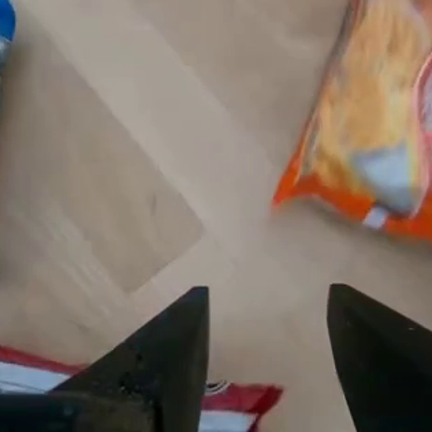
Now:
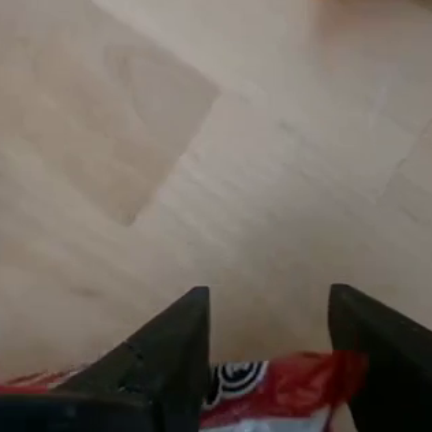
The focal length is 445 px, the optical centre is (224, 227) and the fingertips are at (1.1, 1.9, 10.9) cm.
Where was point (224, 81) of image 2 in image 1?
[210, 228]
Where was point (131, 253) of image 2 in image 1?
[123, 312]
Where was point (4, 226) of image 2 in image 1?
[44, 272]
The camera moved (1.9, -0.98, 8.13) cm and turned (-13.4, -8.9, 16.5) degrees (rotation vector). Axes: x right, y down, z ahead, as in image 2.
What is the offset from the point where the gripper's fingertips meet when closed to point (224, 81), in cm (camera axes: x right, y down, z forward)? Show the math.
Match in image 1: (210, 228)
Lens distortion: small
Corrected for the turn = (210, 228) rotated by (13.4, 8.9, -16.5) degrees = (265, 117)
Parallax in x = 265 - 224 = 41 px
Pixels from centre = 265 - 224 = 41 px
Depth = (focal length * move right - pixels from centre * move ahead) / parallax = (445 * 1.9 - 41 * 8.13) / 41 = (845.5 - 333.33) / 41 = 512.17 / 41 = 12.5 cm
Right of the camera = (x - centre x) * depth / focal length = (224 - 224) * 12.5 / 445 = 0.0 cm
Down from the camera = (y - centre y) * depth / focal length = (81 - 227) * 12.5 / 445 = -4.1 cm
From the fingertips = (right, down, depth) - fingertips = (0.0, -4.1, 12.5) - (1.1, 1.9, 10.9) = (-1.1, -6.0, 1.6) cm
Is that point where the fingertips would close? no
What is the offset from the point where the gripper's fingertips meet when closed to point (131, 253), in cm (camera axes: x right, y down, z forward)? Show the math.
Match in image 1: (123, 312)
Lens distortion: small
Corrected for the turn = (123, 312) rotated by (13.4, 8.9, -16.5) degrees = (207, 222)
Parallax in x = 207 - 131 = 76 px
Pixels from centre = 207 - 224 = -17 px
Depth = (focal length * move right - pixels from centre * move ahead) / parallax = (445 * 1.9 - (-17) * 8.13) / 76 = (845.5 - (-138.21)) / 76 = 983.71 / 76 = 12.9 cm
Right of the camera = (x - centre x) * depth / focal length = (131 - 224) * 12.9 / 445 = -2.7 cm
Down from the camera = (y - centre y) * depth / focal length = (253 - 227) * 12.9 / 445 = 0.8 cm
From the fingertips = (right, down, depth) - fingertips = (-2.7, 0.8, 12.9) - (1.1, 1.9, 10.9) = (-3.8, -1.1, 2.0) cm
Is that point where the fingertips would close? no
